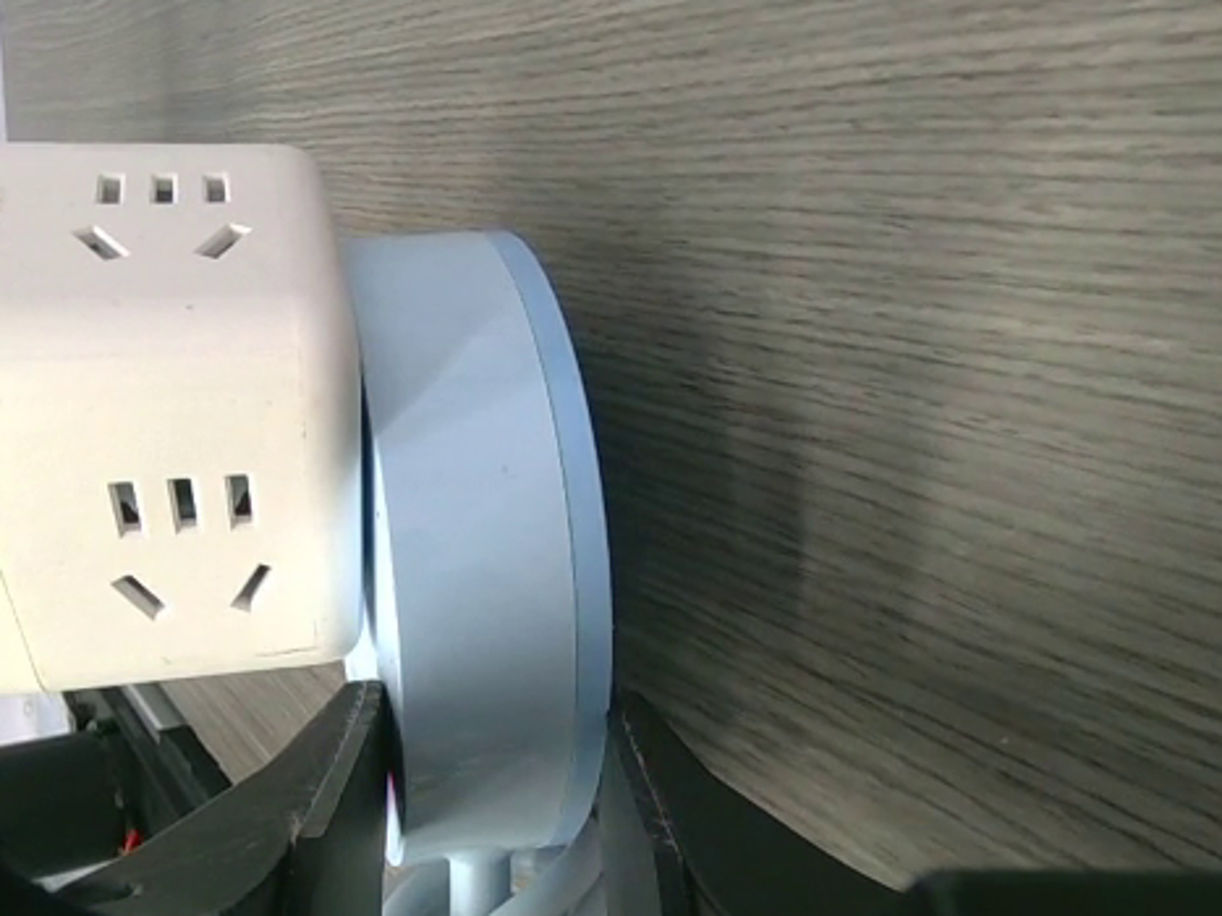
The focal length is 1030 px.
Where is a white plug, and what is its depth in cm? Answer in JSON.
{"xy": [77, 357], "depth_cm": 10.9}
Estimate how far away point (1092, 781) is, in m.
0.116
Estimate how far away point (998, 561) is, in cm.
12.3
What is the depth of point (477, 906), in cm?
15.9
